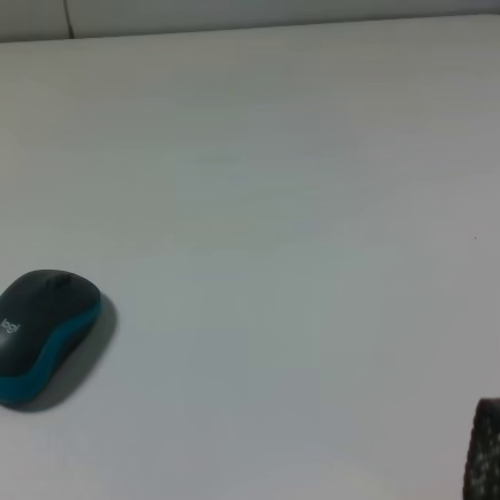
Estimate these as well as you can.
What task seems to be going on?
Possibly reaching for the mouse

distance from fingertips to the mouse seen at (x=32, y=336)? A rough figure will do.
29 cm

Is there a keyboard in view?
No, there is no keyboard in view.

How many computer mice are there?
Just one

